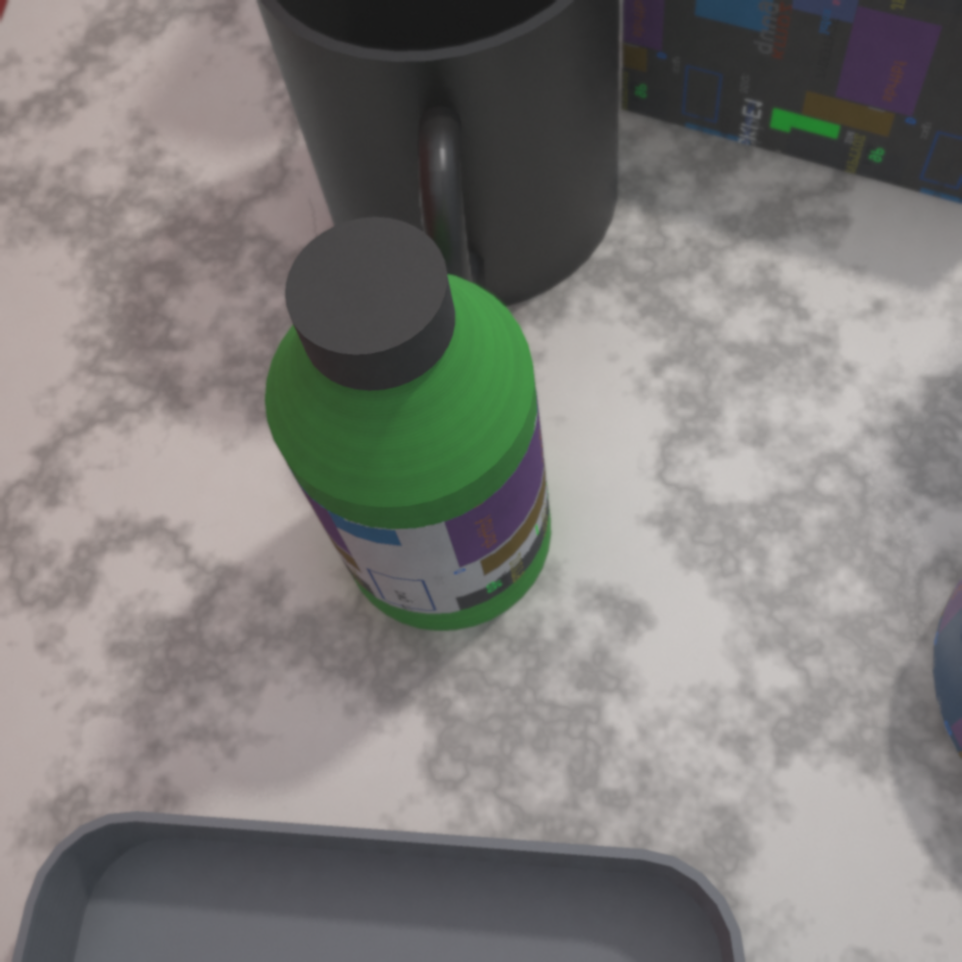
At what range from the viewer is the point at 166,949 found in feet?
0.890

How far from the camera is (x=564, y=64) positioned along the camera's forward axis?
26.9cm

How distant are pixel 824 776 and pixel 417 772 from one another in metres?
0.099

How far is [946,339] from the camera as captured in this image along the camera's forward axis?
32.3 cm

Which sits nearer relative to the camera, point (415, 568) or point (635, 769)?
point (415, 568)

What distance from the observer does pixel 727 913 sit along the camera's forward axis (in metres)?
0.238

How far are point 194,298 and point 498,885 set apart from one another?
0.198 meters

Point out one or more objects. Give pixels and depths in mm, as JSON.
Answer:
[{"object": "bottle", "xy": [412, 425], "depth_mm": 219}]

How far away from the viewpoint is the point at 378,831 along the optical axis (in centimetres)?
25.2

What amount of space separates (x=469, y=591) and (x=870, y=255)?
16.2cm

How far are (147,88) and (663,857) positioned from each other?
0.306 m

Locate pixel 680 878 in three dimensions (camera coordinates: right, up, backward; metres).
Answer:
(0.044, -0.087, -0.251)

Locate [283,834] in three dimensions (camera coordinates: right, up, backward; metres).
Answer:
(-0.045, -0.080, -0.258)

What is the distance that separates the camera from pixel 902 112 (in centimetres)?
32.0

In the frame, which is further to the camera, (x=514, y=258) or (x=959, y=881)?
(x=514, y=258)

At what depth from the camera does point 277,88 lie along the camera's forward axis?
15.33 inches

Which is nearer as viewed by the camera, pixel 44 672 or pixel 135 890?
pixel 135 890

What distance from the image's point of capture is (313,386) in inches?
8.71
